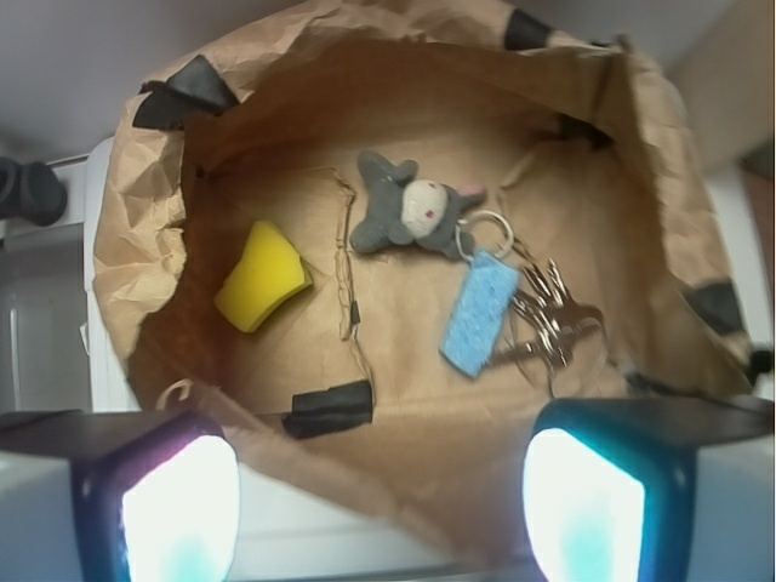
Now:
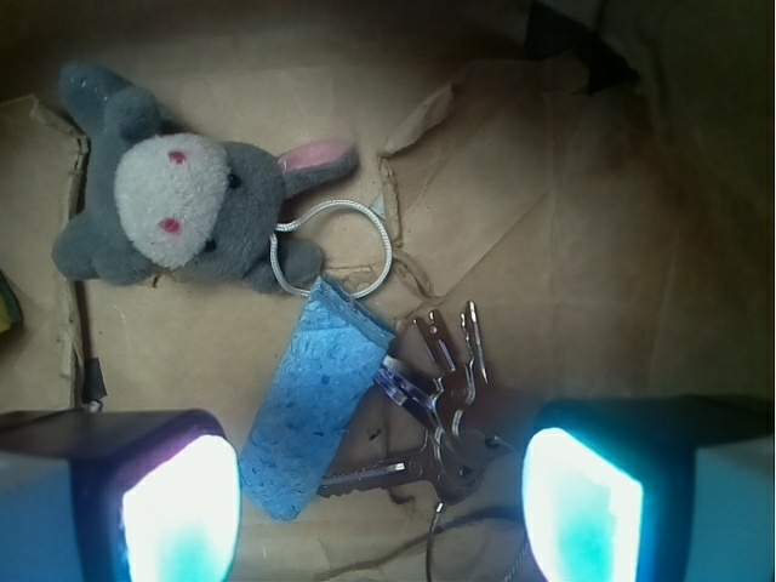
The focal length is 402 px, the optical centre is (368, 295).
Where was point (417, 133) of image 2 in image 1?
[518, 177]
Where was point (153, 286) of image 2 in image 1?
[385, 261]
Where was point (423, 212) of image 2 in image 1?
[521, 216]
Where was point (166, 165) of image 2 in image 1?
[429, 189]
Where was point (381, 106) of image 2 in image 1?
[494, 167]
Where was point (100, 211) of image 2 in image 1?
[381, 215]
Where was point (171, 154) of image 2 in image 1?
[429, 184]
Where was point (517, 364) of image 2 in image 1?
[580, 289]
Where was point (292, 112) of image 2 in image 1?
[452, 173]
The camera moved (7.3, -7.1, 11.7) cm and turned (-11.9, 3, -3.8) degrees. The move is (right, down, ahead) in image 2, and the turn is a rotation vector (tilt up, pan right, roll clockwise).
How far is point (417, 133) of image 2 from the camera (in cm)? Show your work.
Same point in image 1: (518, 177)
Lens distortion: small
With the camera's turn undone = (518, 177) rotated by (11.9, -3, 3.8) degrees = (517, 93)
Parallax in x = 517 - 417 = 100 px
Pixels from centre = 517 - 368 = 149 px
Depth = (focal length · move right - pixels from centre · move ahead) / parallax = (402 · 7.3 - 149 · 11.7) / 100 = (2934.6 - 1743.3) / 100 = 1191.3 / 100 = 11.9 cm
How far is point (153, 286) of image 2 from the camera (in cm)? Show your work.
Same point in image 1: (385, 261)
Lens distortion: small
With the camera's turn undone = (385, 261) rotated by (11.9, -3, 3.8) degrees = (369, 175)
Parallax in x = 369 - 153 = 216 px
Pixels from centre = 369 - 368 = 1 px
Depth = (focal length · move right - pixels from centre · move ahead) / parallax = (402 · 7.3 - 1 · 11.7) / 216 = (2934.6 - 11.7) / 216 = 2922.9 / 216 = 13.5 cm
